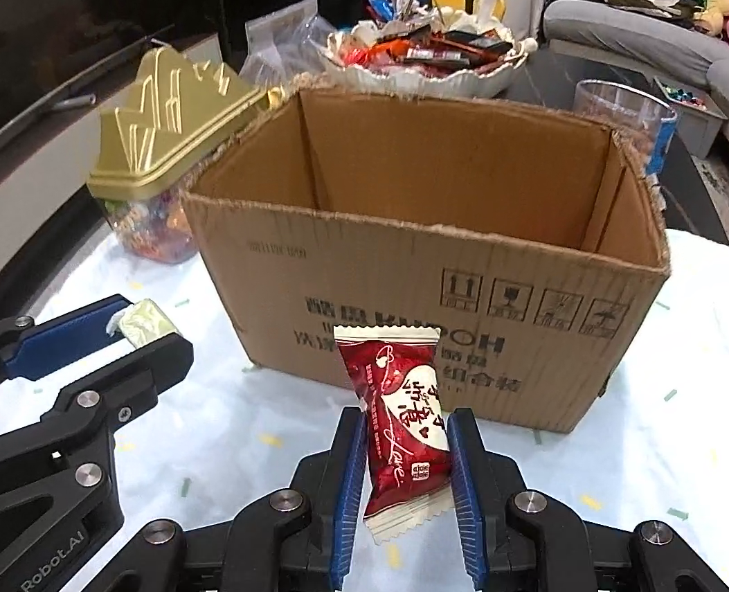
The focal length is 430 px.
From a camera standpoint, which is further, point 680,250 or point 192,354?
point 680,250

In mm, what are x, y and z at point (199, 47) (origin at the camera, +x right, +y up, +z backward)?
(-671, 967, -1381)

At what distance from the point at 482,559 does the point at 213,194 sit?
0.729 ft

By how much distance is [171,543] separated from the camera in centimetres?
6.4

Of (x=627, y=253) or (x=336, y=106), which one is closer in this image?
(x=627, y=253)

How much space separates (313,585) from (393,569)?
176 mm

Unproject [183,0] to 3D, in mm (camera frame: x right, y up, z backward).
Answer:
(-829, 1284, -1416)

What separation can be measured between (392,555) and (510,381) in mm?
122

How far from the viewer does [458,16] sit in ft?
2.496

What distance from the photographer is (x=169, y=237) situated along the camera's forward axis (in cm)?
39.3

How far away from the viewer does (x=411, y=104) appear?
0.272 metres

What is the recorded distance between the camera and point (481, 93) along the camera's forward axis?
0.453 meters

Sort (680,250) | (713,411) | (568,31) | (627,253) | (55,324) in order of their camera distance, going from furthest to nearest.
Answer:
(568,31) → (680,250) → (713,411) → (627,253) → (55,324)

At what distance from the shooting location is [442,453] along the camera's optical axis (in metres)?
0.106

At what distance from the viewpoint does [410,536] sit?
218 mm

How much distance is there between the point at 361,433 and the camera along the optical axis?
0.108 m

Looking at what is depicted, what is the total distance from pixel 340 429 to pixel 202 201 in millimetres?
140
